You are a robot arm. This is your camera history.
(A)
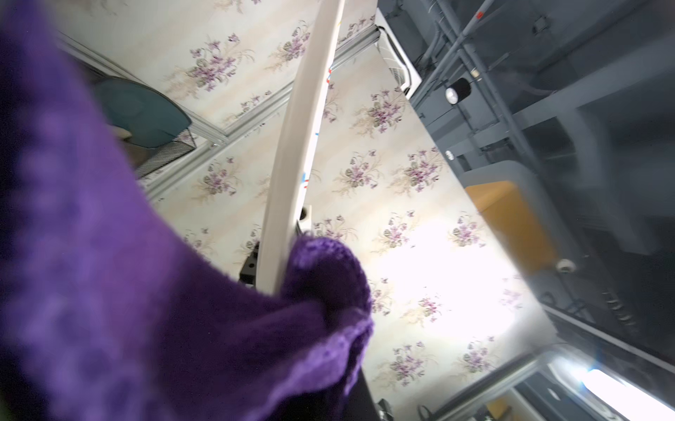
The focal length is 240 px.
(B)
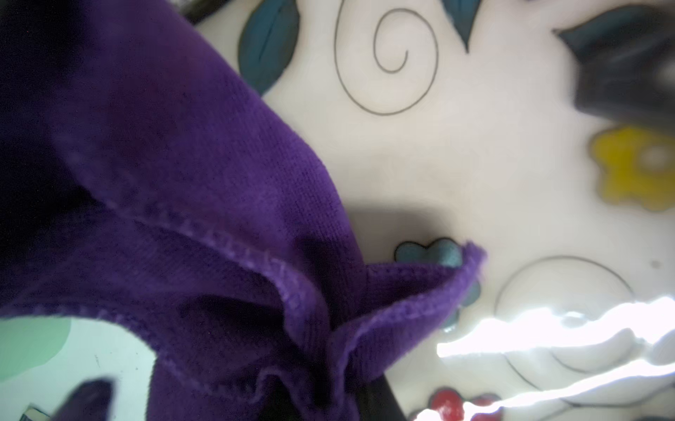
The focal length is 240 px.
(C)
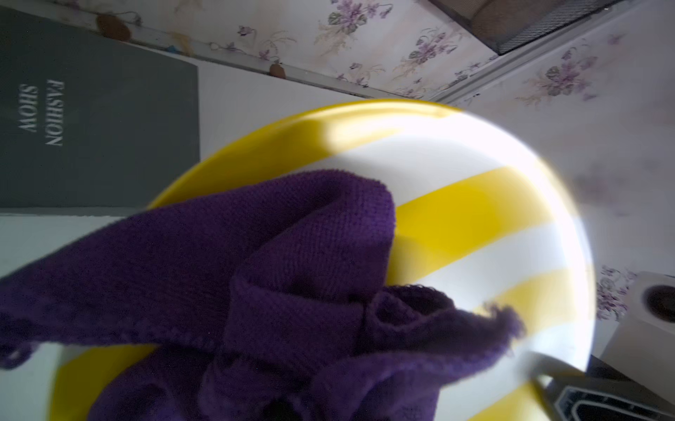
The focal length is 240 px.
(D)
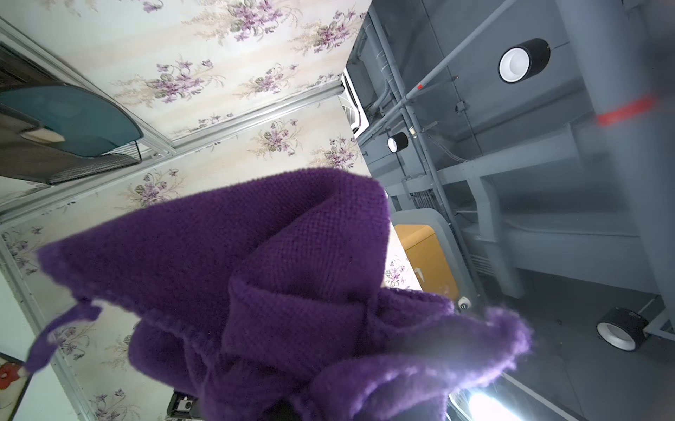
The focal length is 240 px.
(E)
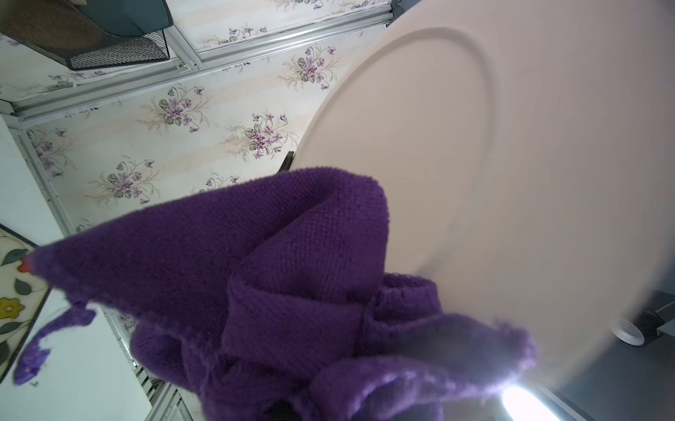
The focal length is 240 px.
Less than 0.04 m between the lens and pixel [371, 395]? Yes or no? no
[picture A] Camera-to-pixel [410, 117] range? 0.748 m
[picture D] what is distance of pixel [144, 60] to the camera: 0.398 m
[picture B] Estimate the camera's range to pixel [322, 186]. 0.104 m
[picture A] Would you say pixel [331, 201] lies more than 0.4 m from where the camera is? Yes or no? yes
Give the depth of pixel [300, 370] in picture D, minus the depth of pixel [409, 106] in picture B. -0.030 m
